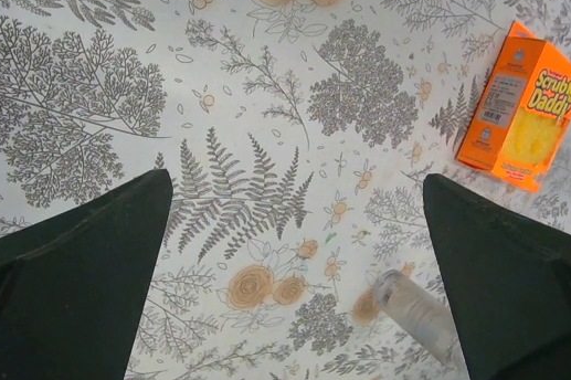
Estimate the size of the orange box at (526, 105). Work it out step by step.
Actual size ≈ 13.4 cm
Endpoints: (496, 177), (553, 45)
Apparent size = √((553 - 496)² + (177 - 45)²) = 144 px
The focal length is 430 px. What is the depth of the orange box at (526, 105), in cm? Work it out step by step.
Distance from the camera = focal length · actual size / apparent size = 430 · 13.4 / 144 = 40.0 cm
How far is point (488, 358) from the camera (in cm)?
9.8
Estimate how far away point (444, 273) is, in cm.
12.8
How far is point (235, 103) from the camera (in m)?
0.296
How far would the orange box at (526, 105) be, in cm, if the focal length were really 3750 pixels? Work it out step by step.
Distance from the camera = focal length · actual size / apparent size = 3750 · 13.4 / 144 = 349.0 cm
